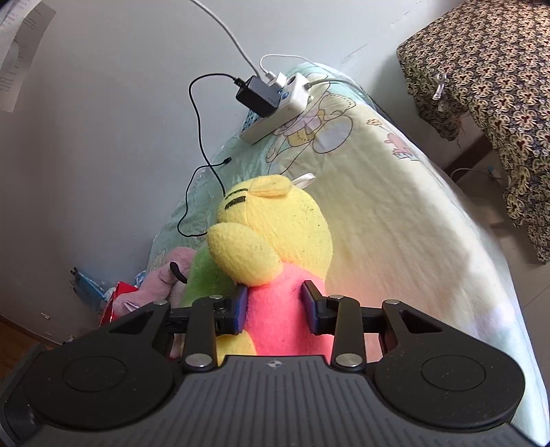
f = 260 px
Compare the depth of the bed at (395,213) and the yellow plush bear at (275,227). Which is farther? Tell me briefly. The bed, by depth.
what is distance between the point at (409,210) and the yellow plush bear at (275,227)
Tell me briefly. They're about 115 mm apart.
Let me know the depth of the point at (158,133). Tell me briefly. Close to 585 mm.
